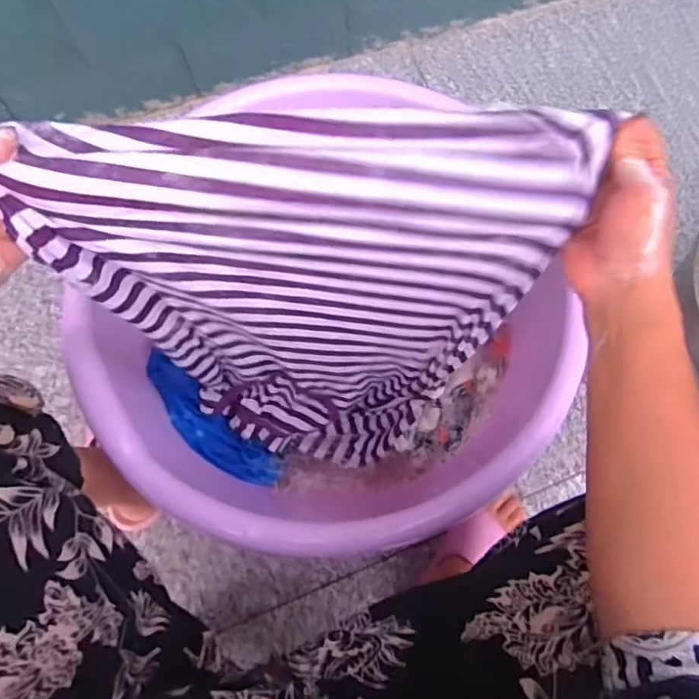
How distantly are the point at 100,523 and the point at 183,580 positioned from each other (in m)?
0.240

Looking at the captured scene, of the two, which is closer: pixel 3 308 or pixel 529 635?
pixel 529 635

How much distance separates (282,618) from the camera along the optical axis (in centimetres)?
69.1

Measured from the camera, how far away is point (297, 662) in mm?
437

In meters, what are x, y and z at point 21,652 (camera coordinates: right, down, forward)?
(-0.212, 0.196, 0.386)

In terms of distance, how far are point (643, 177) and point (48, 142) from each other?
347 millimetres

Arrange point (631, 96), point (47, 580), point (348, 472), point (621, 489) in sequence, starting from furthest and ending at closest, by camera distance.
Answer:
point (631, 96) → point (348, 472) → point (47, 580) → point (621, 489)

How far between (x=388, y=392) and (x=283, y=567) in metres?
0.278

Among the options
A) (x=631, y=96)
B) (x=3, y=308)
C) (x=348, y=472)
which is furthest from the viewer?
(x=631, y=96)

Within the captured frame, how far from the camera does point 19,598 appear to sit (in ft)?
1.291

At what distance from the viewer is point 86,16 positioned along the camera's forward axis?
2.434 ft

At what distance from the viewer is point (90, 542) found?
19.41 inches

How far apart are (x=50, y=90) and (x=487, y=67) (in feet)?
2.354

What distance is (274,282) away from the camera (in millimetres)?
399

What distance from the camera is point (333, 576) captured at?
2.309 feet

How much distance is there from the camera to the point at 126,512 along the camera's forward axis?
0.717 m

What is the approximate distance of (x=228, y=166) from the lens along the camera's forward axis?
0.302 metres

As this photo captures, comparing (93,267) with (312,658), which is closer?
(93,267)

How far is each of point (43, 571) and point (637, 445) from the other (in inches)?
16.23

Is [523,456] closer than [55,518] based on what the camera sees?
No

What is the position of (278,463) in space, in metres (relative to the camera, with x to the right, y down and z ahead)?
(-0.083, 0.136, 0.676)

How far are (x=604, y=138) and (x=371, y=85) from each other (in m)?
0.434

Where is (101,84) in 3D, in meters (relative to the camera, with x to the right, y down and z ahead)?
(-0.383, -0.414, 0.849)
